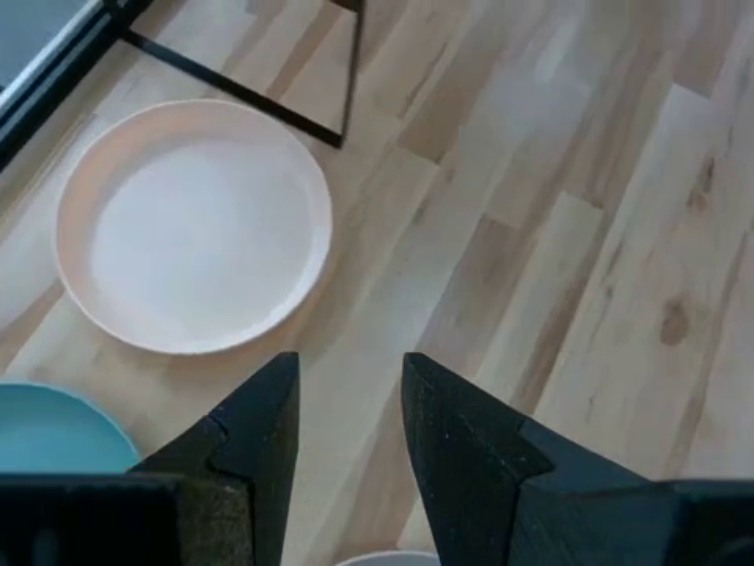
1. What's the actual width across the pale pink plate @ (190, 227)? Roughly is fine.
To fit around the pale pink plate @ (190, 227), the fingers should spread 185 mm.
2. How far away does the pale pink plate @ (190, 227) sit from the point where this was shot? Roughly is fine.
The z-distance from the camera to the pale pink plate @ (190, 227) is 361 mm.
